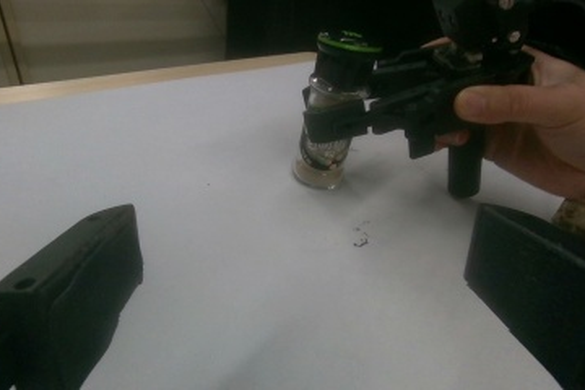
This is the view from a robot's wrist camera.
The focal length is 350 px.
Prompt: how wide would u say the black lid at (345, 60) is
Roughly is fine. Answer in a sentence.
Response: The black lid at (345, 60) is approximately 4 centimeters in width.

